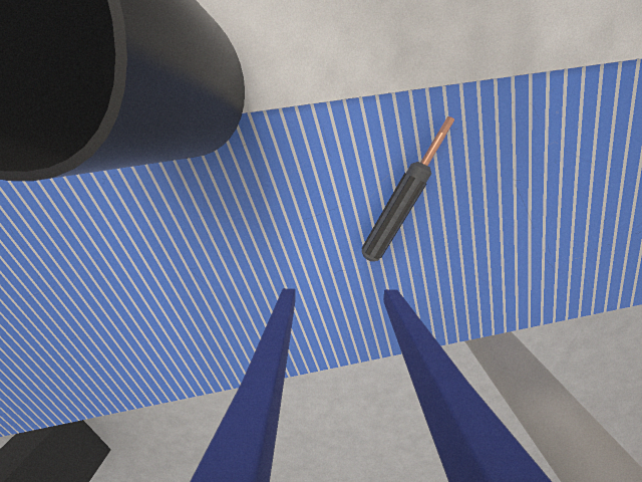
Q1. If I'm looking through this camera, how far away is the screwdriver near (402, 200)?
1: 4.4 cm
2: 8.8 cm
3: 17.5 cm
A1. 3

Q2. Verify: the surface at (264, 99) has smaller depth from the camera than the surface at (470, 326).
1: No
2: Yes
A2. 2

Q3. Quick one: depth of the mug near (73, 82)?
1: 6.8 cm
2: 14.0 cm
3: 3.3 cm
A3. 2

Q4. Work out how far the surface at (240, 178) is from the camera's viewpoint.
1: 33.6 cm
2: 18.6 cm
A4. 2

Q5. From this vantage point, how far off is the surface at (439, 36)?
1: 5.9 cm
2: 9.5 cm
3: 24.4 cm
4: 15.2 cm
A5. 4

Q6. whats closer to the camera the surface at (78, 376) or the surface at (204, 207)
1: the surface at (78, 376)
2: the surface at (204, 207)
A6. 2

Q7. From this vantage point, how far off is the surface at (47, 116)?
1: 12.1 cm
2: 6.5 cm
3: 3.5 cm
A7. 1

